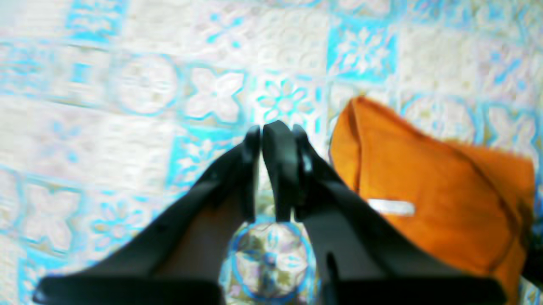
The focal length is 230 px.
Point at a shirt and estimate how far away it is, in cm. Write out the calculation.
Pixel: (424, 178)
Edges: (333, 162), (523, 233)
Size in the image = √((523 - 333)² + (233 - 162)²) = 203 px
Real size ≈ 20.9 cm
Depth = focal length × real size / size in the image = 230 × 20.9 / 203 = 23.7 cm
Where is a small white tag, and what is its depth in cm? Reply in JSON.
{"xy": [391, 206], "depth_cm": 24.4}
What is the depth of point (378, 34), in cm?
27.3
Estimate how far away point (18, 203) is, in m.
0.261
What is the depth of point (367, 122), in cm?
25.7
